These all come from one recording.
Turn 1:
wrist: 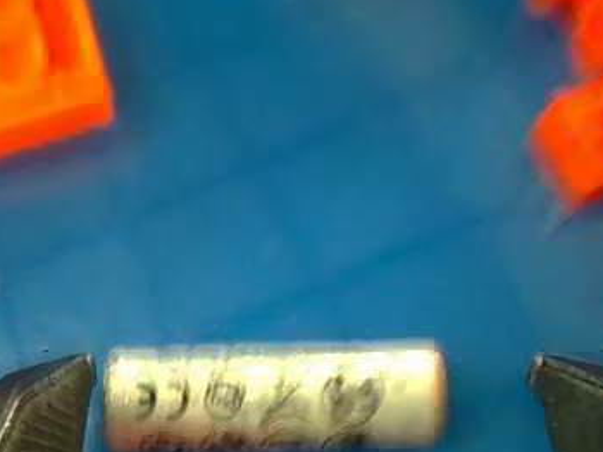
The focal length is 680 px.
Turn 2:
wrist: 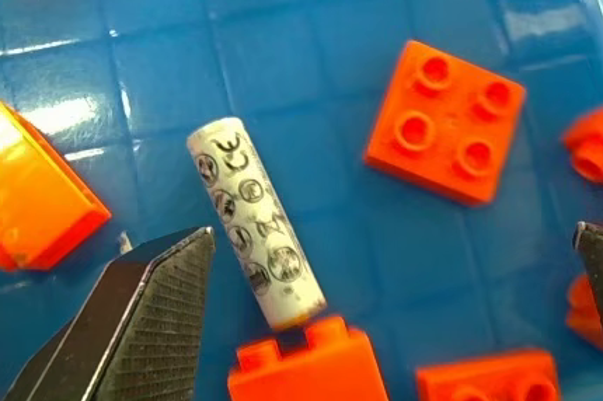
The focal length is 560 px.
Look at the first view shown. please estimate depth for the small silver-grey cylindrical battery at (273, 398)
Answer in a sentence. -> The small silver-grey cylindrical battery at (273, 398) appears at a camera distance of 4.0 inches.
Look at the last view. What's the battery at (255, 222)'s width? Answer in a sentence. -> The battery at (255, 222) is approximately 0.5 inches in width.
